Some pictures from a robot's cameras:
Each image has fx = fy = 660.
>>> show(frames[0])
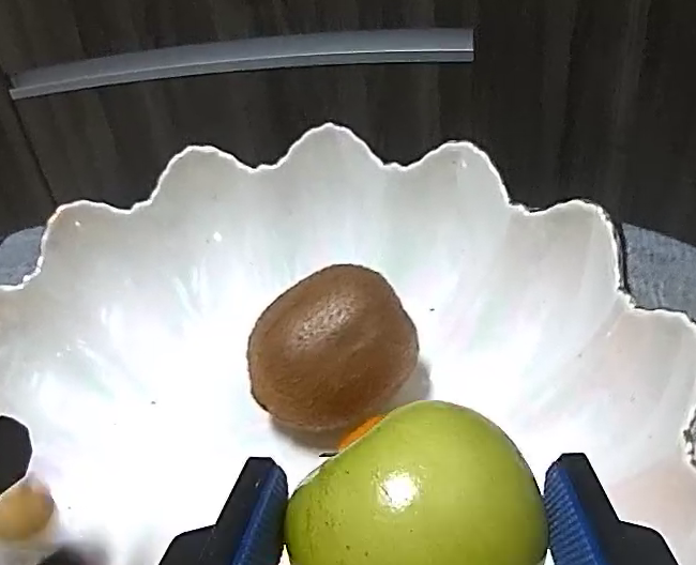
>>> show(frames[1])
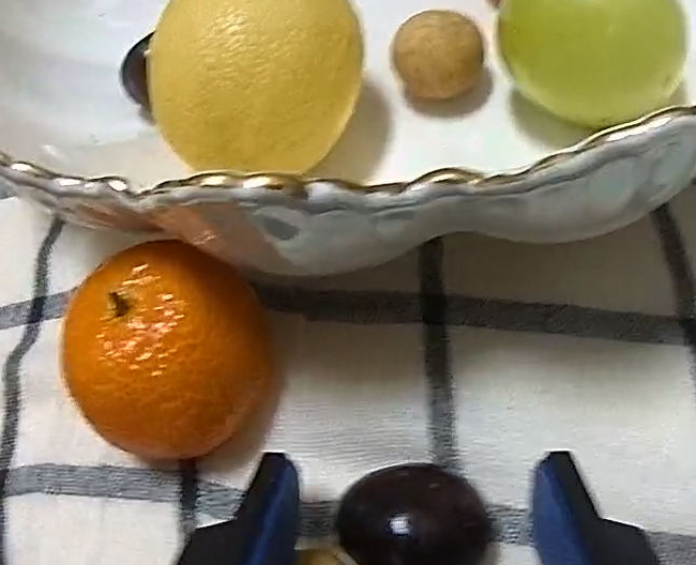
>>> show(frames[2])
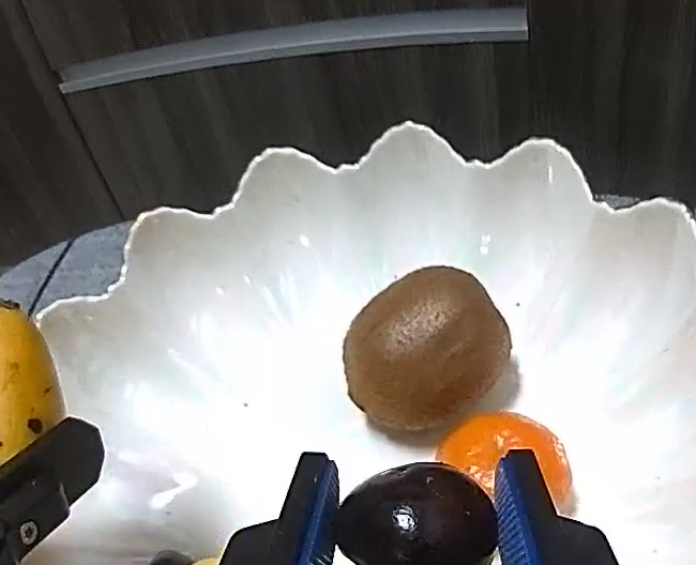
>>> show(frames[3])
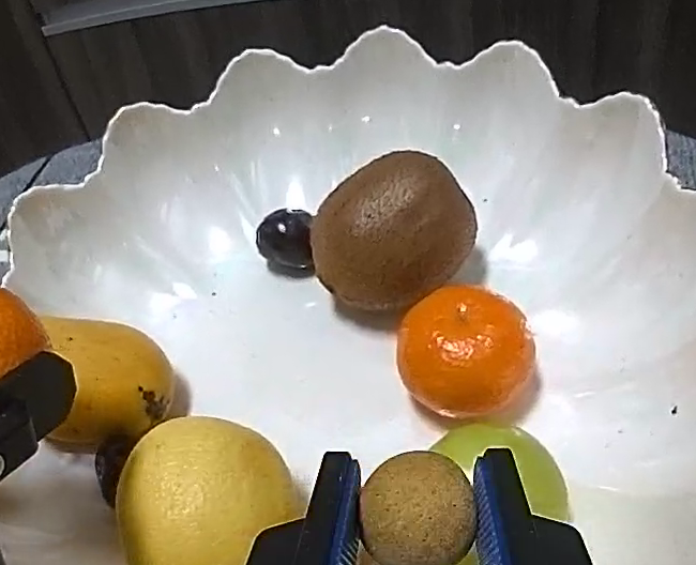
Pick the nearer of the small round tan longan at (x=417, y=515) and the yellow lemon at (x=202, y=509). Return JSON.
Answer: {"estimate": "small round tan longan"}
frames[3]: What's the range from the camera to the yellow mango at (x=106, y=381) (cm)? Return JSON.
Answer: {"estimate_cm": 22.2}
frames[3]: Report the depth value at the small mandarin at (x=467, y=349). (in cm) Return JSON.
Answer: {"estimate_cm": 20.7}
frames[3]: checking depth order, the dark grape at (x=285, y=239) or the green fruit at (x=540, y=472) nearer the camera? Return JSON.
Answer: {"estimate": "green fruit"}
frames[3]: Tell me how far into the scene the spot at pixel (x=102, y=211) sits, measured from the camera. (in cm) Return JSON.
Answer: {"estimate_cm": 27.9}
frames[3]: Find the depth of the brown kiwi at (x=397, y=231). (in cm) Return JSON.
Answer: {"estimate_cm": 23.4}
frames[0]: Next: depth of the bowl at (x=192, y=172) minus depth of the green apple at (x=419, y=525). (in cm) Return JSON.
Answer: {"estimate_cm": 19.4}
